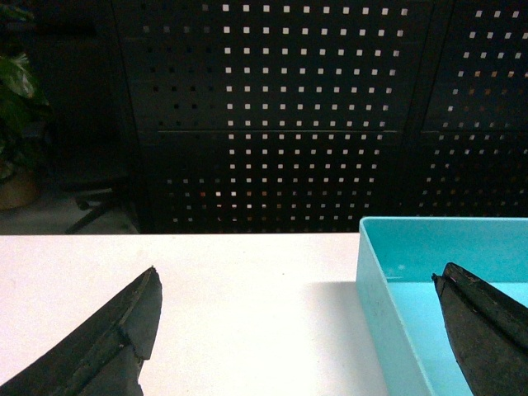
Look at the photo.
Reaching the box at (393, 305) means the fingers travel 97 millimetres to the right, 151 millimetres down and 129 millimetres forward.
